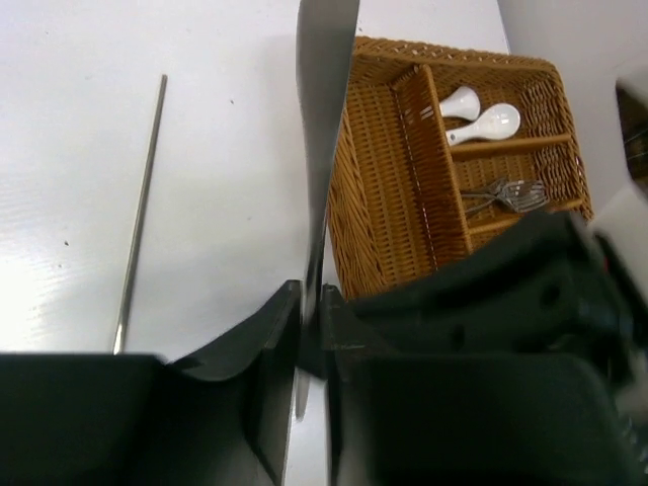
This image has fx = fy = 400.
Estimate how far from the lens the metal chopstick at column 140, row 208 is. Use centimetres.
approximately 28.1 centimetres
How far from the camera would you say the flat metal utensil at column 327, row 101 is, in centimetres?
approximately 12.7 centimetres
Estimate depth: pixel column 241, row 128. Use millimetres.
approximately 332 millimetres
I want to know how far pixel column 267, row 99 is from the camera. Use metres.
approximately 0.349 metres
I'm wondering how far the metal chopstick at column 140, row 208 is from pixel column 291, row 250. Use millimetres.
approximately 124 millimetres
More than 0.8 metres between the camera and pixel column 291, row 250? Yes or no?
no
